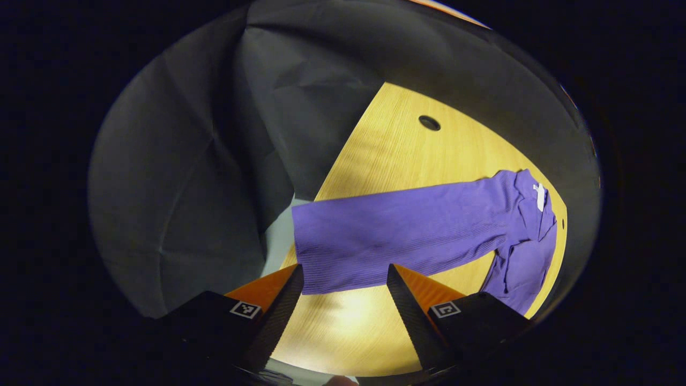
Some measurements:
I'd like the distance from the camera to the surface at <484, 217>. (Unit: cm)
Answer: ~22.9 cm
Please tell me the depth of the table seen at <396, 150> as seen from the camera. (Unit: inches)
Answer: ~11.0 in
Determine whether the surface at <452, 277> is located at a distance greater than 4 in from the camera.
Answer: yes
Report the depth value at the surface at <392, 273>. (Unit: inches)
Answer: ~5.3 in
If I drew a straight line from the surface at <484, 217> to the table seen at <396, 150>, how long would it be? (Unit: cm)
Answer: ~21.6 cm
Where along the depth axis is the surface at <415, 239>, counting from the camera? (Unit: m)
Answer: ~0.216 m
